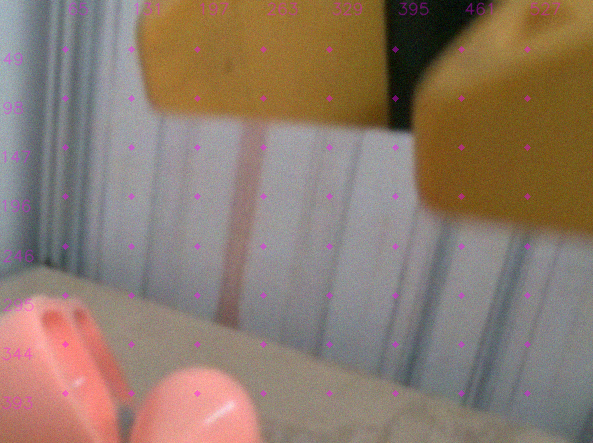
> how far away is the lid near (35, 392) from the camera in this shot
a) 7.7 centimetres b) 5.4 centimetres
a
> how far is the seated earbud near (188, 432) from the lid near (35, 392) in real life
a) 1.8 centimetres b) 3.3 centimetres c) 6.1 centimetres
a
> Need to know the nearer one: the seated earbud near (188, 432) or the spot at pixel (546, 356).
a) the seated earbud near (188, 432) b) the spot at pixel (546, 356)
a
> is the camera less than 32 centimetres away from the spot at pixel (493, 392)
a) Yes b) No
b
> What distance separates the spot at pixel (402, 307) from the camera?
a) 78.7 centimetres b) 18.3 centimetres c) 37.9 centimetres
a
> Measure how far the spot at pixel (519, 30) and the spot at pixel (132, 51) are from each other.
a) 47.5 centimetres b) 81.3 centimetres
b
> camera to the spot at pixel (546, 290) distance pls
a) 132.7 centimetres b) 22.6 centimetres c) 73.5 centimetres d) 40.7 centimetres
c
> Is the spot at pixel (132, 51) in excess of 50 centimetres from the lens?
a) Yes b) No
a
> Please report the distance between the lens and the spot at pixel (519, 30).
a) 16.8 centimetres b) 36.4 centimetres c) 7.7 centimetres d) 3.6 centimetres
c
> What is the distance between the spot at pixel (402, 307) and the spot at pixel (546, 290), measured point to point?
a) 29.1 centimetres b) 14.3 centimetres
b
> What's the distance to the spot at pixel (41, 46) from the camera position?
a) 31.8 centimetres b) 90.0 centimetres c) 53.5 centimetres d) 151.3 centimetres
b
